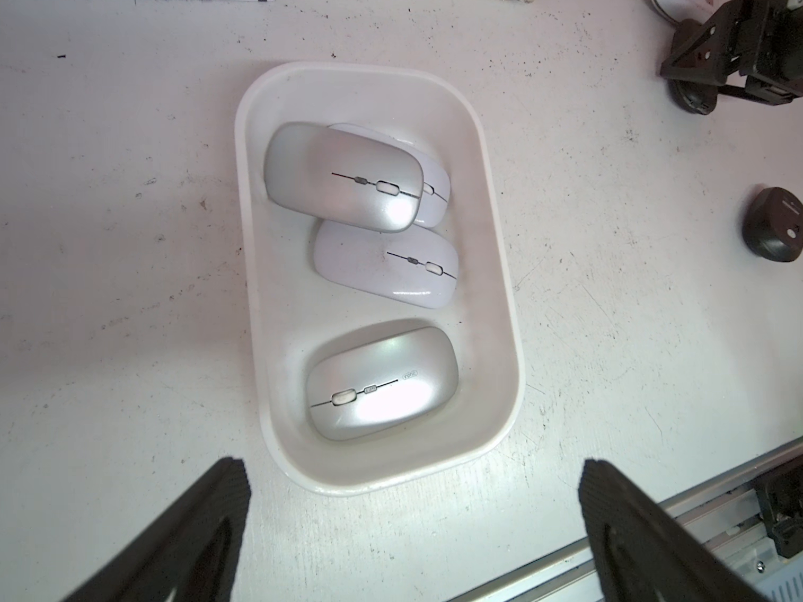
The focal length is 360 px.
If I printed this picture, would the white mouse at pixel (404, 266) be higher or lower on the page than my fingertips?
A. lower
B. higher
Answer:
B
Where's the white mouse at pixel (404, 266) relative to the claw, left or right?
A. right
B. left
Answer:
B
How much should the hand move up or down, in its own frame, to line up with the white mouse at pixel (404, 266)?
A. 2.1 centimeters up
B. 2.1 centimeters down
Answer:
B
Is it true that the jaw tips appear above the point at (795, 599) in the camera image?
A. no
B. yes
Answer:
B
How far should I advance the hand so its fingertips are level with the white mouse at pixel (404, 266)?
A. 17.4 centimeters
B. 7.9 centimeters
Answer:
A
